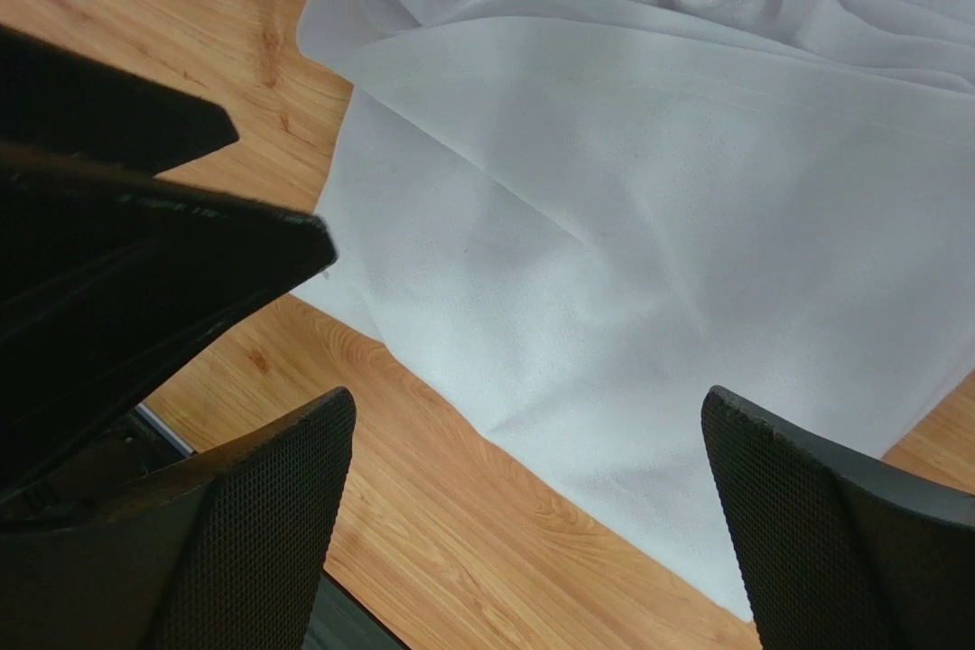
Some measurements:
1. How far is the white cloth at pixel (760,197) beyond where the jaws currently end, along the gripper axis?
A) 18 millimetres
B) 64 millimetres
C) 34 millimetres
B
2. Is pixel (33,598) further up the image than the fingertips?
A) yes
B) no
B
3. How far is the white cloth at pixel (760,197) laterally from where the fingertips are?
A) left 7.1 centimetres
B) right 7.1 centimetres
B
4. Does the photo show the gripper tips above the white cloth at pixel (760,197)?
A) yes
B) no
B
